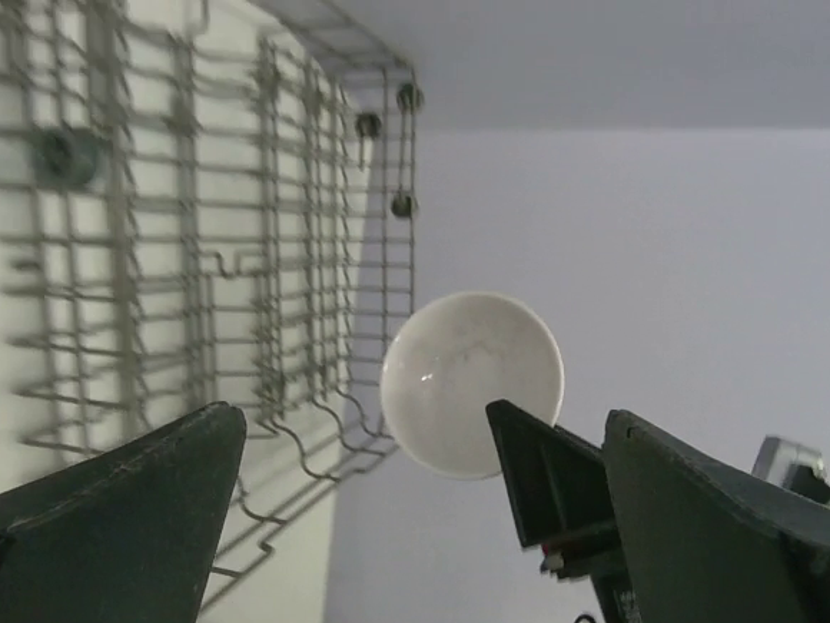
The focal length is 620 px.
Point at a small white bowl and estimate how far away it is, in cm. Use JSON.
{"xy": [472, 357], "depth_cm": 40.0}
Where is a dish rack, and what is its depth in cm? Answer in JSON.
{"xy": [211, 136], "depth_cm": 50.0}
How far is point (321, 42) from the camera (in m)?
0.616
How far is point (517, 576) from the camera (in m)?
0.785
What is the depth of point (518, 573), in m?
0.784
